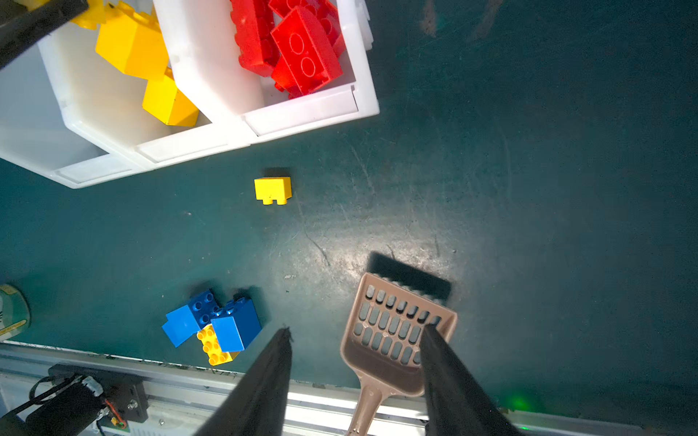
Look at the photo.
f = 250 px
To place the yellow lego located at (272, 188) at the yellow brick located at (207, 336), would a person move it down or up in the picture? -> down
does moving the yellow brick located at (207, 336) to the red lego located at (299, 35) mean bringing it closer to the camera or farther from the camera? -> closer
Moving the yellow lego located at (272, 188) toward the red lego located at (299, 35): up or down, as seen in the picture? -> up
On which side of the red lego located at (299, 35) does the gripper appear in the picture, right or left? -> right
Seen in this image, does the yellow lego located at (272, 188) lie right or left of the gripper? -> left
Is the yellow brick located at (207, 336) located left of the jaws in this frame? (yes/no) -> yes
